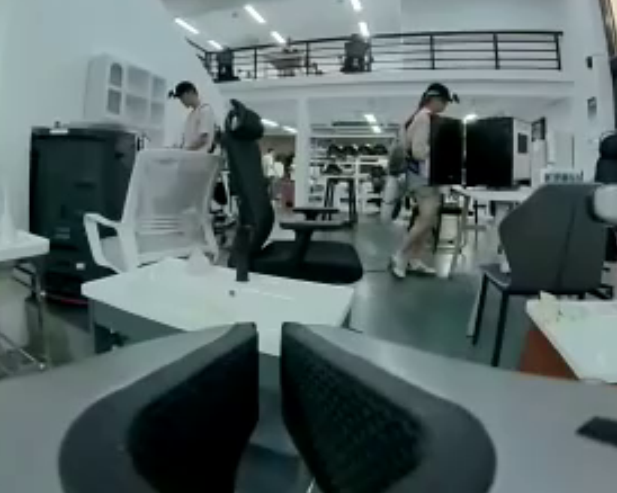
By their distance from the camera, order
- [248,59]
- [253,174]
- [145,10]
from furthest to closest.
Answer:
1. [248,59]
2. [145,10]
3. [253,174]

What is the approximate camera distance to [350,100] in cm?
608.8

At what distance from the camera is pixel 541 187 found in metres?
1.082

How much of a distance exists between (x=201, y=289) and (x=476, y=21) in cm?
680.3

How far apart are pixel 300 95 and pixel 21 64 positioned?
5429 mm

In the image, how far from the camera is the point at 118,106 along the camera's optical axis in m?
2.844

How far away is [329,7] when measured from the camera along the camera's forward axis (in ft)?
19.378

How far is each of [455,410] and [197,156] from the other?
1.474 m

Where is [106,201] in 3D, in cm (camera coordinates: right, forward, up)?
(-110.5, 167.8, 20.8)

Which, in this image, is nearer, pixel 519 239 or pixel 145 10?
pixel 519 239

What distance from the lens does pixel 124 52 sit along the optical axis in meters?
2.952

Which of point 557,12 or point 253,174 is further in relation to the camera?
point 557,12

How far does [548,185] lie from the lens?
1071 mm

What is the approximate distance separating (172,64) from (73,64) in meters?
1.565

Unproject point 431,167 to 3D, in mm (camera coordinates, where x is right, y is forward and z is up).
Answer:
(791, 2101, 477)

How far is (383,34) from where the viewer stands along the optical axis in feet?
18.497

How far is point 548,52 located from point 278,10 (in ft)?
18.061

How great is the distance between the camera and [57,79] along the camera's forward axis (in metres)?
2.273

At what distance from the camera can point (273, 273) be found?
143.1 centimetres

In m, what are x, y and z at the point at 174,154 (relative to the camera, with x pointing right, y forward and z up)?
(-0.551, 1.293, 0.366)

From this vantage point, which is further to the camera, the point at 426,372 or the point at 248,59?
the point at 248,59

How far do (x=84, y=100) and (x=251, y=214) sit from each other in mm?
2618

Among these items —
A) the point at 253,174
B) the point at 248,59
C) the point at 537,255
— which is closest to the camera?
the point at 537,255
